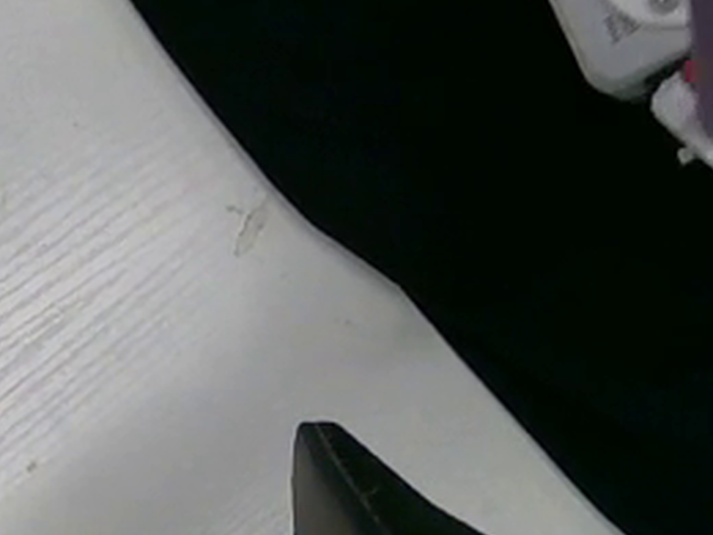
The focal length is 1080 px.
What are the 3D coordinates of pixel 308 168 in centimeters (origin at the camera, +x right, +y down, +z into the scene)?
(-1.7, -3.2, 35.8)

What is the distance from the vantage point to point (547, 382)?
37.0 cm

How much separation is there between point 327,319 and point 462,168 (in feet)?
0.221

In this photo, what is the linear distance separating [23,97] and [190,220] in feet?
0.223

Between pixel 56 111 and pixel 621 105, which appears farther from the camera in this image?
pixel 621 105

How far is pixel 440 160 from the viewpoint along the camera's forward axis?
36.8 centimetres

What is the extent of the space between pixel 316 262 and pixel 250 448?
0.213 feet

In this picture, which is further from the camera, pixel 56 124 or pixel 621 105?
pixel 621 105

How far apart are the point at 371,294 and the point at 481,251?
0.039 meters

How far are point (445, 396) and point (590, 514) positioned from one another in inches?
2.47

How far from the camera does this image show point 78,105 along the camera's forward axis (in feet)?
1.129

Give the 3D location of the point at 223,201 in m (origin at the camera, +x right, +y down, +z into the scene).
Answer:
(-0.044, -0.022, 0.352)

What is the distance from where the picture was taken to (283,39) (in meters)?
0.360

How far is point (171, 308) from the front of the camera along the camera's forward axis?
1.129 feet

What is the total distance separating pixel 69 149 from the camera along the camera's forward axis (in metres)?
0.342

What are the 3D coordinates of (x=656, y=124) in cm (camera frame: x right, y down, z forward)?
(9.9, -4.7, 38.4)

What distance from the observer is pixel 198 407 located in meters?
0.343

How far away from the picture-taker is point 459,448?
362mm

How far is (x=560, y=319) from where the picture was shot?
14.67 inches

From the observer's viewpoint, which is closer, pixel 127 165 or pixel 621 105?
pixel 127 165

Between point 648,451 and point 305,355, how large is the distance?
119 mm
